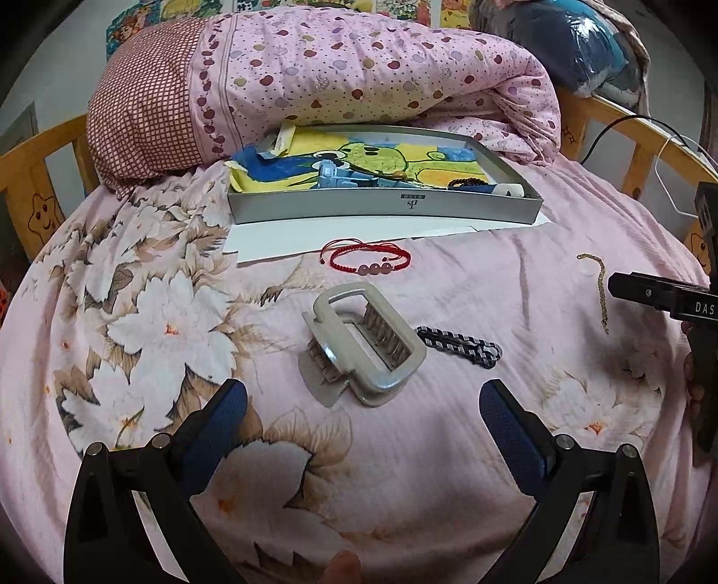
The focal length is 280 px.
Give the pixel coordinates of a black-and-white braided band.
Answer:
(458, 346)

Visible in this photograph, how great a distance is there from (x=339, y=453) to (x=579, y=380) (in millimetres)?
161

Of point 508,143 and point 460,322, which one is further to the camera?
point 508,143

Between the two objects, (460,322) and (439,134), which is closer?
(460,322)

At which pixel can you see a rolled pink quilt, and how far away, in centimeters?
(359, 72), 30.0 centimeters

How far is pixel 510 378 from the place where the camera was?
0.476 feet

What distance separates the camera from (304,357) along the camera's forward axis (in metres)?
0.151

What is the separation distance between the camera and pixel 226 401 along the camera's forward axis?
0.092 m

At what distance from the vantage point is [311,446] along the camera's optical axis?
116 mm

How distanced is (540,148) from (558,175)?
0.069 meters

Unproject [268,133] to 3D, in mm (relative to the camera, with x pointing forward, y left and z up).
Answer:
(369, 149, 275)

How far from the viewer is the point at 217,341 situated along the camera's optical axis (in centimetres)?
15.5

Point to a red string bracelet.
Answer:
(366, 261)

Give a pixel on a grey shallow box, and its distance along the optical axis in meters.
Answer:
(386, 209), 0.256 meters

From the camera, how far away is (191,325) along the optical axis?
16.5 centimetres

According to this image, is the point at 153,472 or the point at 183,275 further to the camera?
the point at 183,275

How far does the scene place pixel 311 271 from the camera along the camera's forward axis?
0.669 ft

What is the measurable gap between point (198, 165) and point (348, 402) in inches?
18.25

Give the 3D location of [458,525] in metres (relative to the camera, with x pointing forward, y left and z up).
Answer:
(0.090, -0.045, -0.102)

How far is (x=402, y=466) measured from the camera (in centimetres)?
11.2

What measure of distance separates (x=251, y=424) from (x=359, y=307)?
0.098m
